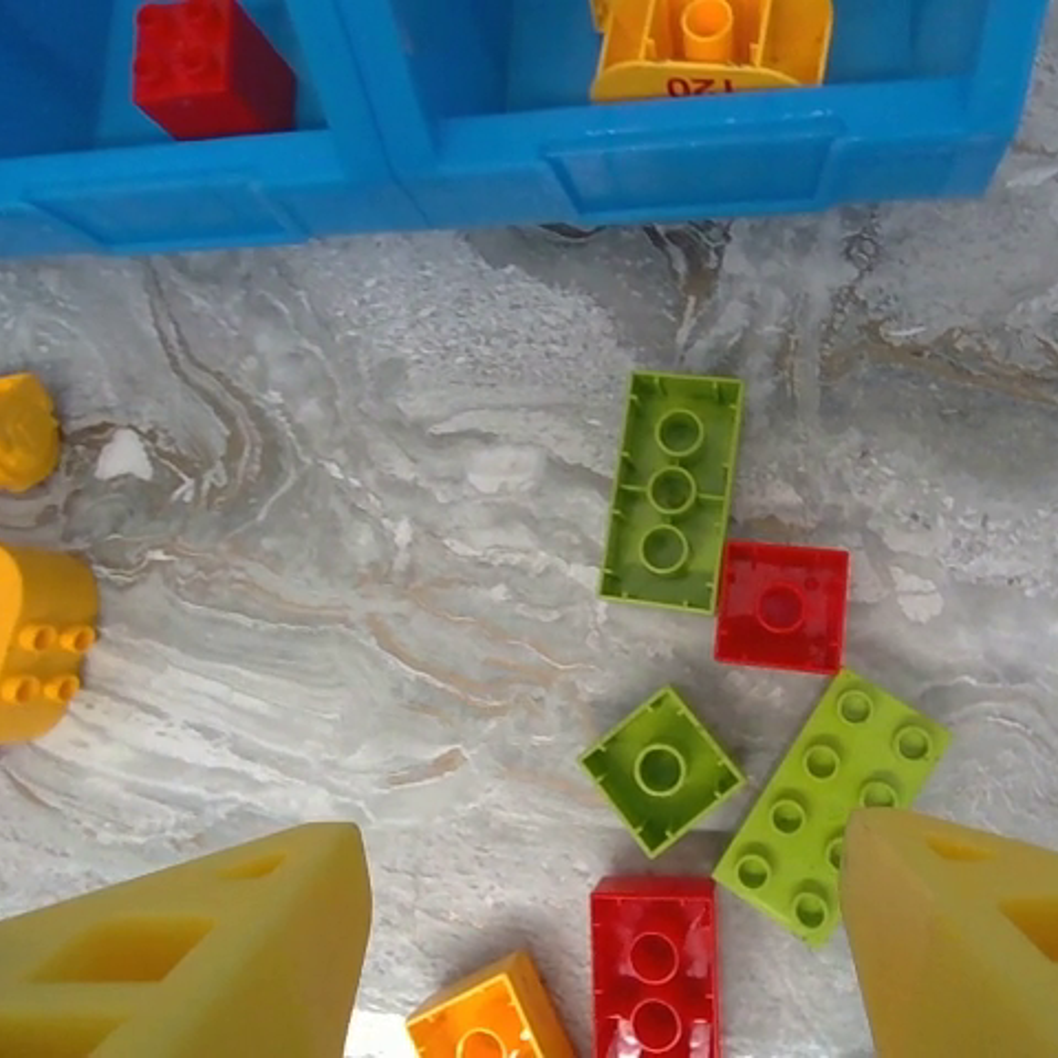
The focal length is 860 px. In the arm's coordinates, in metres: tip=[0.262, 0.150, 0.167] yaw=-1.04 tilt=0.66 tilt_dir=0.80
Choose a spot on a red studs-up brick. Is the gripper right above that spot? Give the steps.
Red studs-up brick: pixel (210, 78)
Spot straight below the gripper: (703, 760)
Gap right in the picture ≈ -0.135 m
Gap up in the picture ≈ 0.197 m
Picture right, in the arm's axes = (cos(yaw), sin(yaw)) = (cos(-1.04), sin(-1.04)) = (0.506, -0.862)
Picture up, in the arm's axes = (-sin(yaw), cos(yaw)) = (0.862, 0.506)
Move = gap right · picture right + gap up · picture up = -0.135 · (0.506, -0.862) + 0.197 · (0.862, 0.506) = (0.102, 0.216) m
Goal = tip + move = (0.262, 0.150) + (0.102, 0.216) = (0.364, 0.366) m
Length of the move = √(0.102² + 0.216²) = 0.239 m
Lined up (within 0.02 m)? 0.239 ≥ 0.02, so no
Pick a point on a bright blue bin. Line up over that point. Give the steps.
Bright blue bin: pixel (446, 115)
Spot straight below the gripper: (703, 760)
Gap right in the picture ≈ -0.057 m
Gap up in the picture ≈ 0.166 m
Picture right, in the arm's axes = (cos(yaw), sin(yaw)) = (cos(-1.04), sin(-1.04)) = (0.506, -0.862)
Picture up, in the arm's axes = (-sin(yaw), cos(yaw)) = (0.862, 0.506)
Move = gap right · picture right + gap up · picture up = -0.057 · (0.506, -0.862) + 0.166 · (0.862, 0.506) = (0.114, 0.133) m
Goal = tip + move = (0.262, 0.150) + (0.114, 0.133) = (0.376, 0.283) m
Length of the move = √(0.114² + 0.133²) = 0.175 m
Lined up to begin with (within 0.02 m)? 0.175 ≥ 0.02, so no
